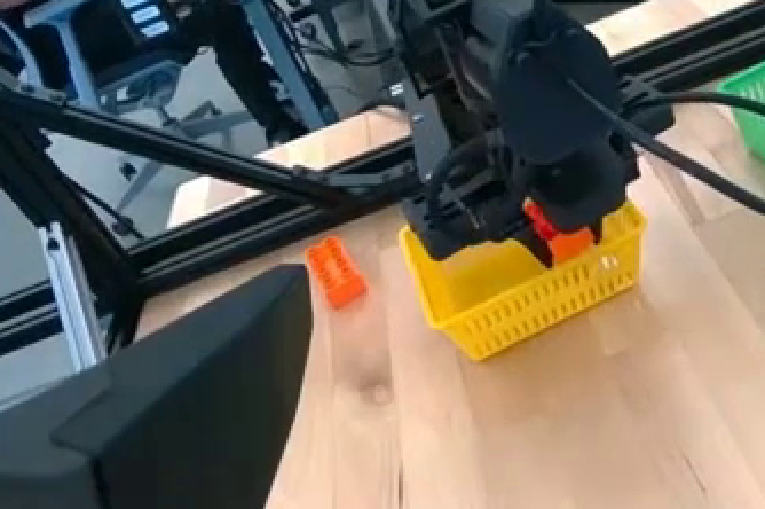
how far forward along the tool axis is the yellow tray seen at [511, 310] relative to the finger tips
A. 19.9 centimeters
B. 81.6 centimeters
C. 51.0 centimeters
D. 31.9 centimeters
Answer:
D
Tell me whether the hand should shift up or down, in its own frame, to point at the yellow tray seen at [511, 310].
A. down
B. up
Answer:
A
